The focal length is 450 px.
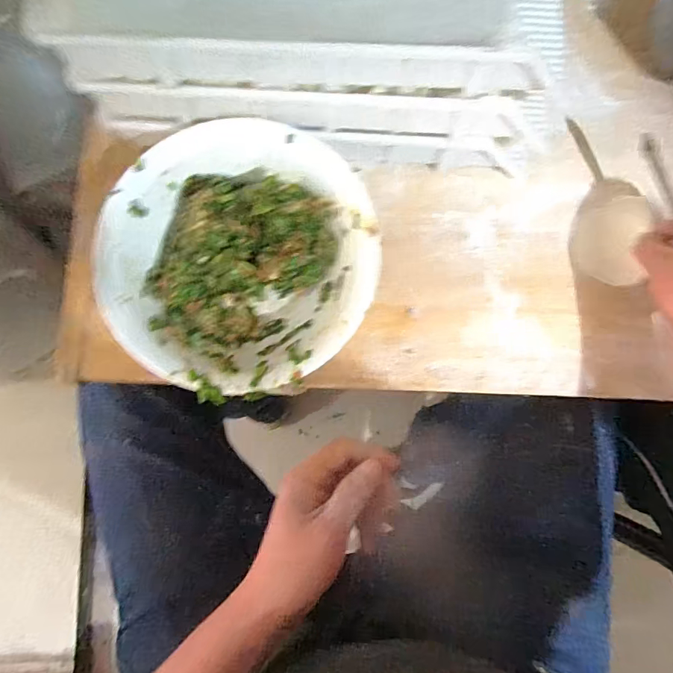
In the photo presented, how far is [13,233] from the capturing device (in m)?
0.662

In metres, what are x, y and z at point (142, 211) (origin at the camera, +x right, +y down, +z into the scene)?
(-0.162, -0.105, 0.380)

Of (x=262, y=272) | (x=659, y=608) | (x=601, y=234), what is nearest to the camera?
(x=262, y=272)

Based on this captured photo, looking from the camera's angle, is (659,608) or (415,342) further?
(659,608)

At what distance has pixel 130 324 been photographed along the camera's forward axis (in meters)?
0.355

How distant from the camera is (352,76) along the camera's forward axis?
0.343 metres

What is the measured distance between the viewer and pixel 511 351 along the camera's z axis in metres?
0.416

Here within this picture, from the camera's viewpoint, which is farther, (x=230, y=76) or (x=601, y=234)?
(x=601, y=234)

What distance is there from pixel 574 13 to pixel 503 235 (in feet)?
0.818

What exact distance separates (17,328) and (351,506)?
69.8 centimetres

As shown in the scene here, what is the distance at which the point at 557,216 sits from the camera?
43.5cm

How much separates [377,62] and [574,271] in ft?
0.842

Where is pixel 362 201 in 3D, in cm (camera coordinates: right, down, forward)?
(2.0, -10.8, 36.1)

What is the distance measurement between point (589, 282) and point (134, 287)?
0.405 meters

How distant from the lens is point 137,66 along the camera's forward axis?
1.089 ft

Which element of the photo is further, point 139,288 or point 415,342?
point 415,342

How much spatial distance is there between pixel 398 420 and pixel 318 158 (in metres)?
0.737

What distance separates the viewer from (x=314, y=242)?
0.393 m

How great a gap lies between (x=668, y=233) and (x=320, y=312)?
294mm

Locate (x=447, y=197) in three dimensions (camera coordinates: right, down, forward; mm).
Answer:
(108, -136, 442)

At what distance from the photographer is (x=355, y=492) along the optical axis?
31.4 cm

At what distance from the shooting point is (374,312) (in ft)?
1.379

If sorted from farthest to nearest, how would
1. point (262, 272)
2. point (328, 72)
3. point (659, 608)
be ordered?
point (659, 608)
point (262, 272)
point (328, 72)
